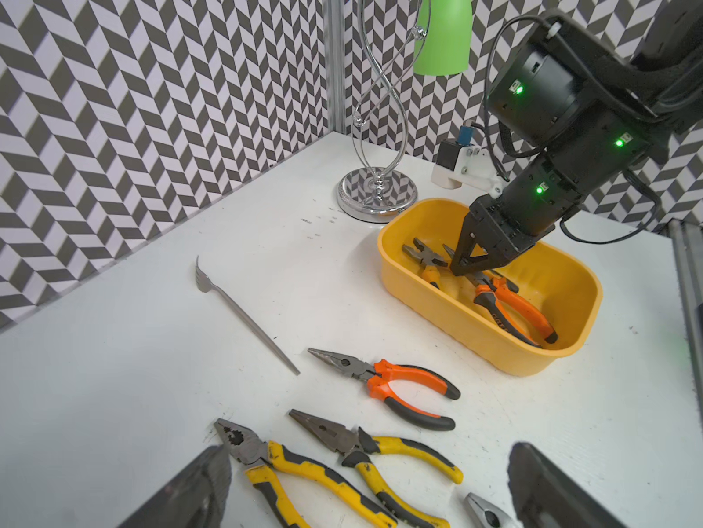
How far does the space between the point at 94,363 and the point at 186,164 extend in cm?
29.9

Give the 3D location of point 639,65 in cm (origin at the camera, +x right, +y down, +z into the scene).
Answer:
(19.6, -12.7, 20.8)

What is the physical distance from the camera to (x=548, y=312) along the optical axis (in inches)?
14.59

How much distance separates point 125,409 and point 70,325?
0.15m

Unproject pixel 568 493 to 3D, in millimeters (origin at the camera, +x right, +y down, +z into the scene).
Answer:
(49, 49, 63)

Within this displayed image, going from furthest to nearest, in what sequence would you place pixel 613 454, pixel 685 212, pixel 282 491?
pixel 685 212
pixel 613 454
pixel 282 491

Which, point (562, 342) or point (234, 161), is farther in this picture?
point (234, 161)

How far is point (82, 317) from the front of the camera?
36.0cm

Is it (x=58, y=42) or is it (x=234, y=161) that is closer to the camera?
(x=58, y=42)

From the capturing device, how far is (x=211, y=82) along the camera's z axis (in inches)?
18.82

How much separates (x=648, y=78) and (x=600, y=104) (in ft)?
0.09

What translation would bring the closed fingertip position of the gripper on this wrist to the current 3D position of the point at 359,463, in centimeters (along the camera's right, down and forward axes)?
(0.5, 10.4, 15.2)

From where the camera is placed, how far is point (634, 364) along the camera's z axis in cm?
32.5

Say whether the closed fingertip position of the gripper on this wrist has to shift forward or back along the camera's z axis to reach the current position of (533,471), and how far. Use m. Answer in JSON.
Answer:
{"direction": "back", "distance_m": 0.021}

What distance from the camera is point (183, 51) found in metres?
0.43

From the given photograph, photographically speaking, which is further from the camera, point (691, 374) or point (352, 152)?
point (352, 152)

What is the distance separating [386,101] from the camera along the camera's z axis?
69.0 cm

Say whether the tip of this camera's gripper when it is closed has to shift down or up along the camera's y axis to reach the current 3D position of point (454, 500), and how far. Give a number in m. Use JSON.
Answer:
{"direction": "down", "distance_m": 0.130}

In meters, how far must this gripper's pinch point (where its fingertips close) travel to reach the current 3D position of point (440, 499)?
0.21

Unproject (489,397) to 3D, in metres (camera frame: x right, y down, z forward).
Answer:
(0.143, 0.130, 0.297)

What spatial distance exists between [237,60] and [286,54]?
11.9 cm

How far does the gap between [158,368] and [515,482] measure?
351 mm

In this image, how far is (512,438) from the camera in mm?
270

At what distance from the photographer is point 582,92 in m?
0.22

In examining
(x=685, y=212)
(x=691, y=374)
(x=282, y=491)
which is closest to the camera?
(x=282, y=491)

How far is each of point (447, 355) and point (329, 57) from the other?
651 millimetres

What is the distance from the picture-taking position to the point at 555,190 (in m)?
0.26
